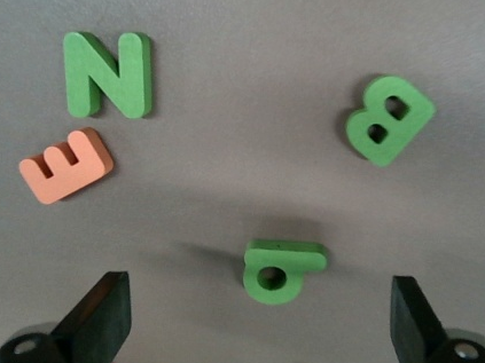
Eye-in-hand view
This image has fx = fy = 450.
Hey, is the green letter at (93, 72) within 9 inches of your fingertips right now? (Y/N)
Y

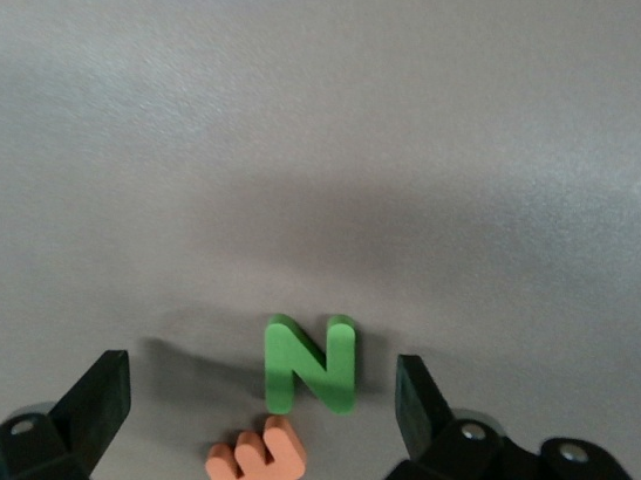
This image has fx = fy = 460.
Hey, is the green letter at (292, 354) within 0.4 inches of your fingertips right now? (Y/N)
N

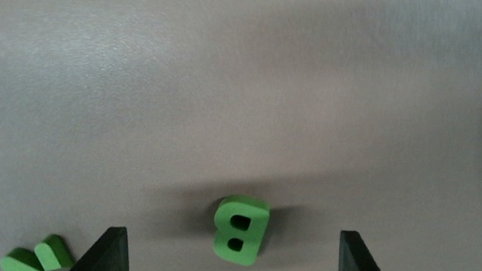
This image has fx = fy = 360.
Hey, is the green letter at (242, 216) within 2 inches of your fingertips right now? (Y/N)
Y

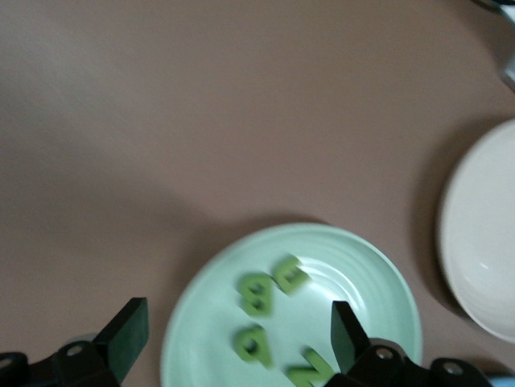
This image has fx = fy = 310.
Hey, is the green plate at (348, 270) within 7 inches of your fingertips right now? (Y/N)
Y

